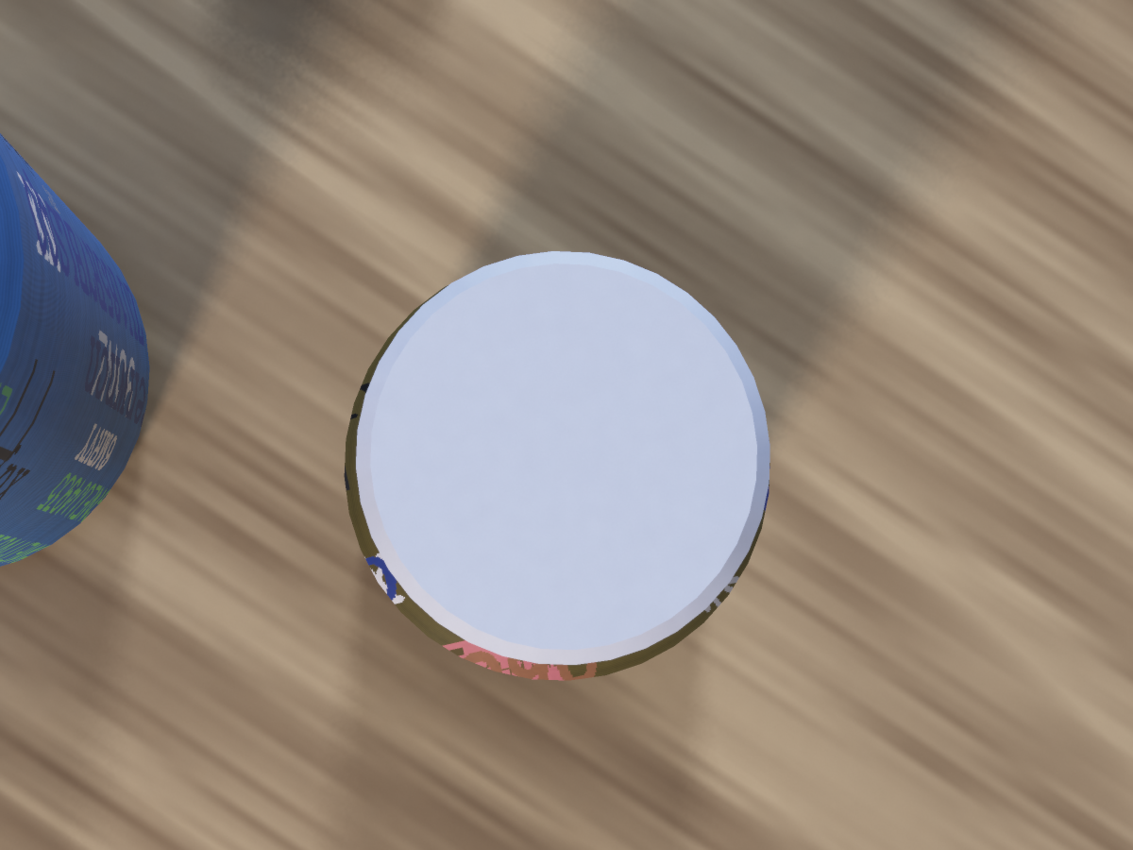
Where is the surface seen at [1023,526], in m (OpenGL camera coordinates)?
(0.081, -0.018, -0.413)

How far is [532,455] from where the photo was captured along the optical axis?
12.09 inches

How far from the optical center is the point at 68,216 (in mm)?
346

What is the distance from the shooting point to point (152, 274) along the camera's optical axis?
410 millimetres

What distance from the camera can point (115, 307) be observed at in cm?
36.7

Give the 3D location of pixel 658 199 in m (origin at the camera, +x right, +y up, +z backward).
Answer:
(0.017, 0.040, -0.415)

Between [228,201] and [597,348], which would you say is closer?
[597,348]

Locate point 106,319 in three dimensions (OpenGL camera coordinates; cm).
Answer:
(-7.0, 1.6, -35.4)

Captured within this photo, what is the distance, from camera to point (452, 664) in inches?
15.99

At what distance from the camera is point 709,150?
417 mm

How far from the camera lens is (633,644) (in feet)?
1.00

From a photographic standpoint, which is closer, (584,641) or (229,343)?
(584,641)

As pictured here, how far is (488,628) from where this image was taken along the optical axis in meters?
0.30

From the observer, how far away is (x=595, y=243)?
1.359 ft

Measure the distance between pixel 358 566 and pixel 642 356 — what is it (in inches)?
4.48

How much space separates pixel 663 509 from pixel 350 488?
1.84 inches

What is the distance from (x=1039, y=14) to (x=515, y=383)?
6.40 inches

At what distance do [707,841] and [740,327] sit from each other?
0.09 meters

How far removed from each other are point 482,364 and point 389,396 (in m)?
0.01
